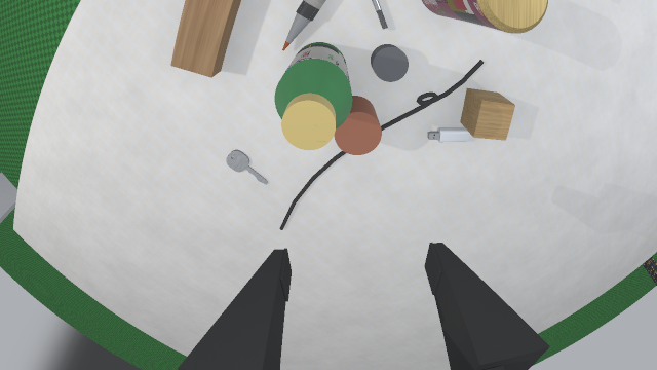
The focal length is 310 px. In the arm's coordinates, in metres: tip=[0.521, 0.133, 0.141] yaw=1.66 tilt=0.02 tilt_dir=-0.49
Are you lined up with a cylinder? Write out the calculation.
Cylinder: at (359, 128)
Going straight down, the gripper lands at: (347, 130)
Offset right in the image: about 0.011 m
Offset up in the image: about 0.001 m
Image right, in the arm's axes = (cos(yaw), sin(yaw)) = (cos(1.66), sin(1.66)) = (-0.089, 0.996)
Image up, in the arm's axes = (-sin(yaw), cos(yaw)) = (-0.996, -0.089)
Move = offset right * image right + offset up * image up = 0.011 * (-0.089, 0.996) + 0.001 * (-0.996, -0.089) = (-0.002, 0.011) m
New position = tip + move = (0.521, 0.133) + (-0.002, 0.011) = (0.519, 0.144) m
Distance to move = sqrt((-0.002)^2 + 0.011^2) = 0.011 m
Lined up (within 0.02 m)? 0.011 < 0.02, so yes
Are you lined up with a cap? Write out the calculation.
Cap: at (389, 63)
Going straight down, the gripper lands at: (347, 130)
Offset right in the image: about 0.041 m
Offset up in the image: about 0.056 m
Image right, in the arm's axes = (cos(yaw), sin(yaw)) = (cos(1.66), sin(1.66)) = (-0.089, 0.996)
Image up, in the arm's axes = (-sin(yaw), cos(yaw)) = (-0.996, -0.089)
Move = offset right * image right + offset up * image up = 0.041 * (-0.089, 0.996) + 0.056 * (-0.996, -0.089) = (-0.059, 0.036) m
New position = tip + move = (0.521, 0.133) + (-0.059, 0.036) = (0.462, 0.169) m
Distance to move = sqrt((-0.059)^2 + 0.036^2) = 0.069 m
Lined up (within 0.02 m)? 0.069 >= 0.02, so no
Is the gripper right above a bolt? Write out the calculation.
Bolt: at (380, 13)
Going straight down, the gripper lands at: (347, 130)
Offset right in the image: about 0.034 m
Offset up in the image: about 0.101 m
Image right, in the arm's axes = (cos(yaw), sin(yaw)) = (cos(1.66), sin(1.66)) = (-0.089, 0.996)
Image up, in the arm's axes = (-sin(yaw), cos(yaw)) = (-0.996, -0.089)
Move = offset right * image right + offset up * image up = 0.034 * (-0.089, 0.996) + 0.101 * (-0.996, -0.089) = (-0.104, 0.025) m
New position = tip + move = (0.521, 0.133) + (-0.104, 0.025) = (0.417, 0.158) m
Distance to move = sqrt((-0.104)^2 + 0.025^2) = 0.107 m
Lined up (within 0.02 m)? 0.107 >= 0.02, so no
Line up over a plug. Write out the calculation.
Plug: at (450, 135)
Going straight down, the gripper lands at: (347, 130)
Offset right in the image: about 0.112 m
Offset up in the image: about -0.022 m
Image right, in the arm's axes = (cos(yaw), sin(yaw)) = (cos(1.66), sin(1.66)) = (-0.089, 0.996)
Image up, in the arm's axes = (-sin(yaw), cos(yaw)) = (-0.996, -0.089)
Move = offset right * image right + offset up * image up = 0.112 * (-0.089, 0.996) + (-0.022) * (-0.996, -0.089) = (0.012, 0.114) m
New position = tip + move = (0.521, 0.133) + (0.012, 0.114) = (0.533, 0.247) m
Distance to move = sqrt(0.012^2 + 0.114^2) = 0.115 m
Lined up before the move (within 0.02 m)? 0.115 >= 0.02, so no
